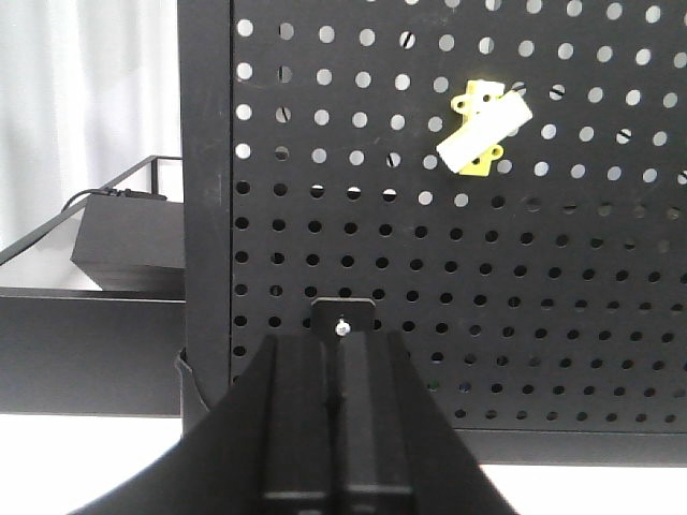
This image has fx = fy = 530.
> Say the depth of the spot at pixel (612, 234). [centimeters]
23.8 centimeters
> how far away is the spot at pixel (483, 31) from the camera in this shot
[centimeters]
20.9 centimeters
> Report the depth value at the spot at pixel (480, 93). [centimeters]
21.2 centimeters
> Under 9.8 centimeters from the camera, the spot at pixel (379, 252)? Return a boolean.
false
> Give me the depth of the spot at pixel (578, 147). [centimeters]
22.5 centimeters
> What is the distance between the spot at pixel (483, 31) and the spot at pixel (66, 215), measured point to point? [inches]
13.3 inches
